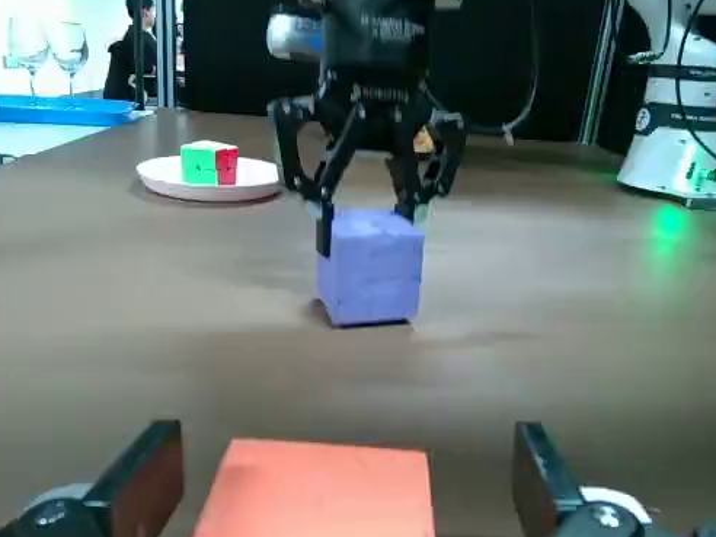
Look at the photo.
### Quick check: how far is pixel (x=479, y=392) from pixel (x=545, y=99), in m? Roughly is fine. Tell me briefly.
Looks like 1.39 m.

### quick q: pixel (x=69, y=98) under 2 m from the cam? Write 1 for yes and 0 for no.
1

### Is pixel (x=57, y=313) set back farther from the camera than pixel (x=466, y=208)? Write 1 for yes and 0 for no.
0

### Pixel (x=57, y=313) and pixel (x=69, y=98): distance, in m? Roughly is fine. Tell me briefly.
Around 1.11 m.

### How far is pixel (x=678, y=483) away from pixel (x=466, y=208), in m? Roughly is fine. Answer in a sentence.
It comes to 0.50 m.

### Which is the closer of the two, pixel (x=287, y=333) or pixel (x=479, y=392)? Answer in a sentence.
Pixel (x=479, y=392) is nearer the lens.

